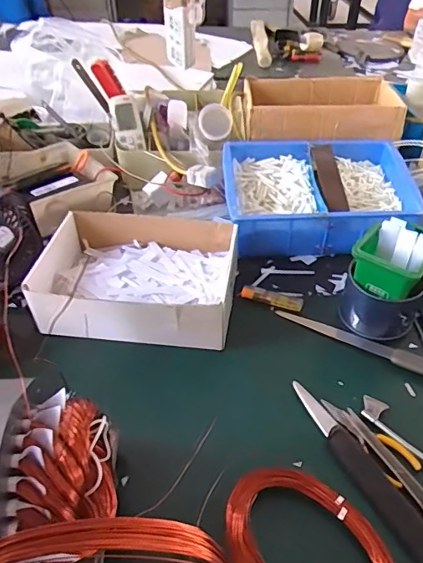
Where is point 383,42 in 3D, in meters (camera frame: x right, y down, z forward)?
(0.544, -0.749, 1.537)

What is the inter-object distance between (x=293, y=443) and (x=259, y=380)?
89 mm

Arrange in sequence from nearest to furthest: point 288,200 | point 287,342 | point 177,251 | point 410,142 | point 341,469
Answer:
1. point 341,469
2. point 287,342
3. point 177,251
4. point 288,200
5. point 410,142

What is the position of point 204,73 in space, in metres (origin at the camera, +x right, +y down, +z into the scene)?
(-0.014, -0.524, 1.270)

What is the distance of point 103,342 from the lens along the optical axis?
1.911 feet

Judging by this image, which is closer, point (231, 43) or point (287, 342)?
point (287, 342)

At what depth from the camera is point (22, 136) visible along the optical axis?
0.907 meters

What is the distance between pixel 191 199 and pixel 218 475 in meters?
0.503

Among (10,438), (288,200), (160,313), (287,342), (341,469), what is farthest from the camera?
(288,200)

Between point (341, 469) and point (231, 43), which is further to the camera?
point (231, 43)

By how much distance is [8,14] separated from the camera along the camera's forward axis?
2195mm

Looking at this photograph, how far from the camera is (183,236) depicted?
699mm

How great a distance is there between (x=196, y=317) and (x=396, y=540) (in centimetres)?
30.9

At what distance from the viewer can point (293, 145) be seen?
82.3 cm

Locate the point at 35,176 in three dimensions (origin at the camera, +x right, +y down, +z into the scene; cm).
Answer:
(-28.3, -16.6, 81.0)

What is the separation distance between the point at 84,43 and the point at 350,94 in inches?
21.60

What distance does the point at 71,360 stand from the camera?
23.05 inches

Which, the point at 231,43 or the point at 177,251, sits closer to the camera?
the point at 177,251

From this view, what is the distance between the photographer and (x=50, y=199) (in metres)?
0.760

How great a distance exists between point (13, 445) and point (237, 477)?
236 mm

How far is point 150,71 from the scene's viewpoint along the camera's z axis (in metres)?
1.218

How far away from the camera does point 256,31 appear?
5.063ft

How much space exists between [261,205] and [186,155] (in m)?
0.181
